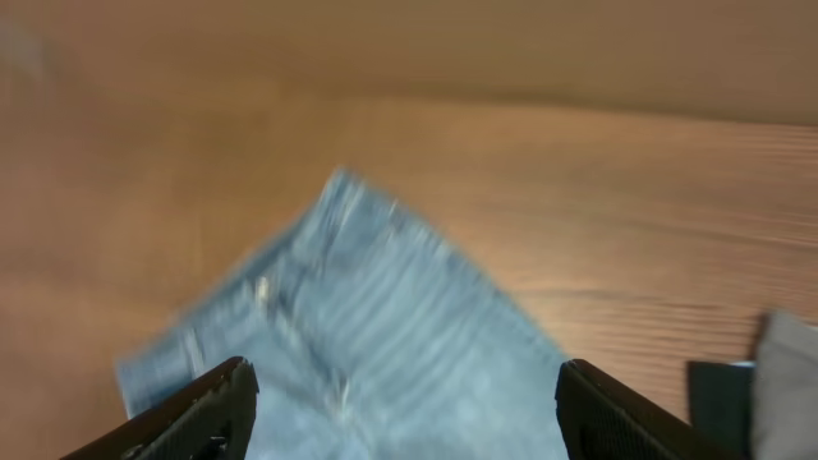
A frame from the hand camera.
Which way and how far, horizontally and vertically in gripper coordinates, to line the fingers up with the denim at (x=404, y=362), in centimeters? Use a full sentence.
To center the denim at (x=404, y=362) on the tool axis, the gripper moves 0.3 cm to the left and 25.9 cm down.

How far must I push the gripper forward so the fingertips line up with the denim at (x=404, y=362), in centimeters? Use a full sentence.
The gripper's remaining advance to be level with the denim at (x=404, y=362) is 29.0 cm.

